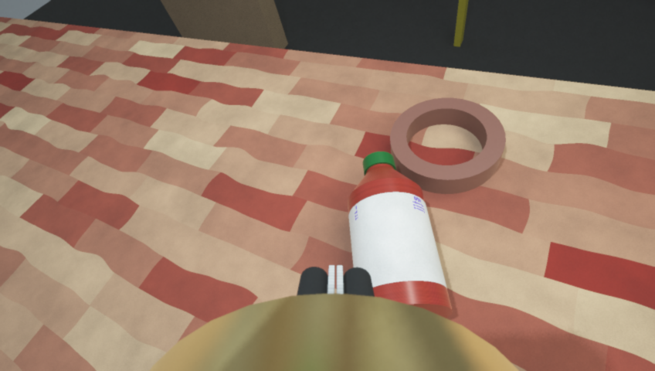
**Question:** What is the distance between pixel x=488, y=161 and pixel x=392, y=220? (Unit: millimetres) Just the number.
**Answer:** 127

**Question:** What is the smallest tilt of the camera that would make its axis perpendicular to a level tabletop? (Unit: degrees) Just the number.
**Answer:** 37

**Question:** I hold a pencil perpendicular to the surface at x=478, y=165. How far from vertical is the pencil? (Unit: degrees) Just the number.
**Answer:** 0

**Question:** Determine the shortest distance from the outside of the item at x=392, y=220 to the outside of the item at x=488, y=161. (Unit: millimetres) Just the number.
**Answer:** 8

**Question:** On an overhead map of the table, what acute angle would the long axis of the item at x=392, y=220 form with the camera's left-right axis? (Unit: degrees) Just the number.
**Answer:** 87

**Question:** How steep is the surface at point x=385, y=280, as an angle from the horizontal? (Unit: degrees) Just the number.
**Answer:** 17

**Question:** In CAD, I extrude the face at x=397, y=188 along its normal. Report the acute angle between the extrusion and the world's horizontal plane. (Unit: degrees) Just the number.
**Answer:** 72

